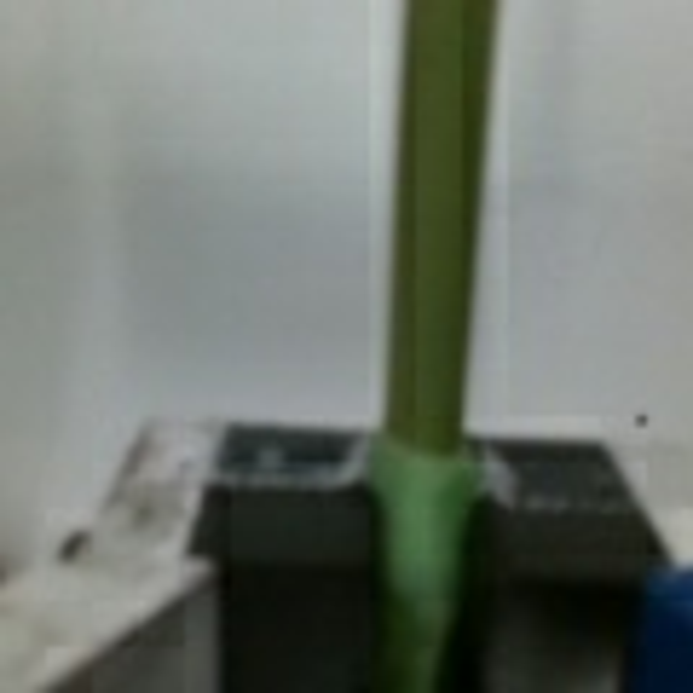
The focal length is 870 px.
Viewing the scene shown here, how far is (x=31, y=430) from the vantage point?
0.757 ft

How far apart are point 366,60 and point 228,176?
42 mm

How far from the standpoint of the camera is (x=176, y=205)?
212 millimetres

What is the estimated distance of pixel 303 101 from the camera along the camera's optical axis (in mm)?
204

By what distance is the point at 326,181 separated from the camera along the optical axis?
8.31 inches

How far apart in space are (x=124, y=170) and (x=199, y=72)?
0.096 ft

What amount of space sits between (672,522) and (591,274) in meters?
0.076

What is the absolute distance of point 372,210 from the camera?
214mm

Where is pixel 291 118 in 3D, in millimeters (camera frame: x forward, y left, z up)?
(205, 19, 60)

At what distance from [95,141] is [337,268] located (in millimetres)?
64

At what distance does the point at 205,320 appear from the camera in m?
0.222

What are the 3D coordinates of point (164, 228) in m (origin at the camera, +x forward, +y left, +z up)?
(0.213, 0.051, 0.036)

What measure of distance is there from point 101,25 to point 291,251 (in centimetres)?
6.5

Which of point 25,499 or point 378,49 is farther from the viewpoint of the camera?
point 25,499

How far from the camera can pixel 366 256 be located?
0.714 feet

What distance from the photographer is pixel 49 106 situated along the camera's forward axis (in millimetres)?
204

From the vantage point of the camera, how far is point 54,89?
0.664 feet

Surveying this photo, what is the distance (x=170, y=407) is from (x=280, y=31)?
97 mm

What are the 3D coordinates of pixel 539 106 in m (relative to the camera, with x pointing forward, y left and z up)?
(0.207, -0.039, 0.063)
